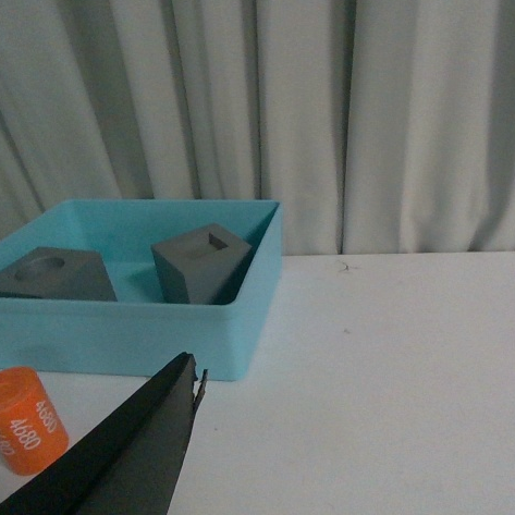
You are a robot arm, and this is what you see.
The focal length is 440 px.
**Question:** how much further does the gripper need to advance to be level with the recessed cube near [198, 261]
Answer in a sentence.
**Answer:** Counting only the direction the gripper points, the recessed cube near [198, 261] is ahead of the jaw tips by 341 mm.

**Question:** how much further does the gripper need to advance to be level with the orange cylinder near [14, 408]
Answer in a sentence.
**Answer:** Counting only the direction the gripper points, the orange cylinder near [14, 408] is ahead of the jaw tips by 150 mm.

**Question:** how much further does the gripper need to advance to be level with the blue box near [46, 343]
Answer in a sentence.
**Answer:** Counting only the direction the gripper points, the blue box near [46, 343] is ahead of the jaw tips by 259 mm.

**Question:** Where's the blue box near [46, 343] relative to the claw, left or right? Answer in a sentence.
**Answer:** Relative to my fingers, the blue box near [46, 343] is on my left.

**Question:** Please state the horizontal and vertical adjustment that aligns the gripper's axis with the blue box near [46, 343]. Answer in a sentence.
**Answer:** Aligning the claw with the blue box near [46, 343] in gripper coordinates takes 286 mm left and 224 mm down.

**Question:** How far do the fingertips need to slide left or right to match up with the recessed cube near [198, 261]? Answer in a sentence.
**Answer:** The left-right offset of the recessed cube near [198, 261] with respect to the end effector is 143 mm left.

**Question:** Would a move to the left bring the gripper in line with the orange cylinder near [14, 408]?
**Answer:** yes

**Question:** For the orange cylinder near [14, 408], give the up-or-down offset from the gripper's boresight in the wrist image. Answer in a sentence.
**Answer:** Seen from the wrist camera, the orange cylinder near [14, 408] sits off the gripper axis vertically, at 194 mm down.

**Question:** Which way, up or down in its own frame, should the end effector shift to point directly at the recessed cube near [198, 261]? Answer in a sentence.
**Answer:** In the end effector's frame, the vertical direction toward the recessed cube near [198, 261] is down.

